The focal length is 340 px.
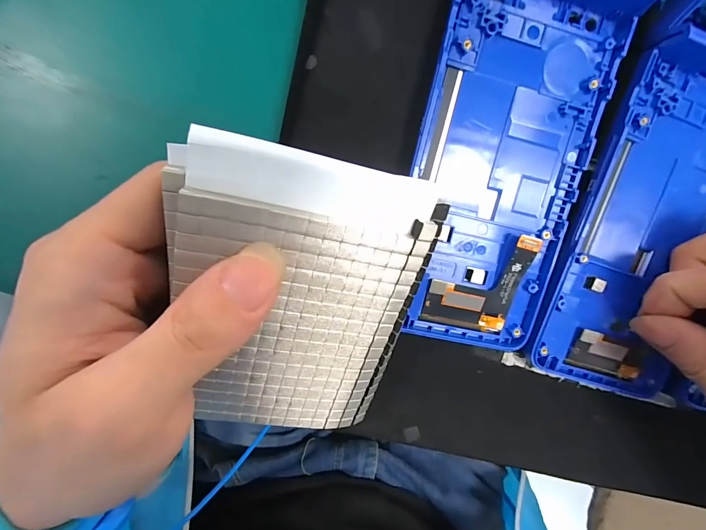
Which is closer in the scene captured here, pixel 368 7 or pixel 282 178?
pixel 282 178

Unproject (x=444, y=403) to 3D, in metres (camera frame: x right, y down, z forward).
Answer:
(0.053, 0.079, 0.197)

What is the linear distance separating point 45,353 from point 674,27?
0.26 metres

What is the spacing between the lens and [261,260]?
102 millimetres

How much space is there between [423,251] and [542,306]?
93 millimetres

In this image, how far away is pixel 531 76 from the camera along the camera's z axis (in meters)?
0.15

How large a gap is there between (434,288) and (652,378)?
0.14m

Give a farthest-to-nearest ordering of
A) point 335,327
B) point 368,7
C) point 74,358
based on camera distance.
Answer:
point 368,7, point 335,327, point 74,358

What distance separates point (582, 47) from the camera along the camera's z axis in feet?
0.50

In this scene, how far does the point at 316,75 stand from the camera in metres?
0.15

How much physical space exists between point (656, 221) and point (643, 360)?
75 mm

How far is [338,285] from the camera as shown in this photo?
0.390 feet

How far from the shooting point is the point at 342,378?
0.462 feet

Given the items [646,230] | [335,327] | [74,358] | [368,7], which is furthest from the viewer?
[646,230]

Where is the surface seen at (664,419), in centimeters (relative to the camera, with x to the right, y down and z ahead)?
(18.1, 9.0, 19.9)

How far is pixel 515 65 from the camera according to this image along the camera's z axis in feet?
0.50

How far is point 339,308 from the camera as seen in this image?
124 millimetres

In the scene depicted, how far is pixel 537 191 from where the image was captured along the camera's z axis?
16.4cm

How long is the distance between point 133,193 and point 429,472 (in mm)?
322

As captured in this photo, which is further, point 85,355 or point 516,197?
point 516,197

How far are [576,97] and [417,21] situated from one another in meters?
0.08

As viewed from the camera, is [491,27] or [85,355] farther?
[491,27]

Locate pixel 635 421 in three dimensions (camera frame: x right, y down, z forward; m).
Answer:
(0.163, 0.090, 0.198)
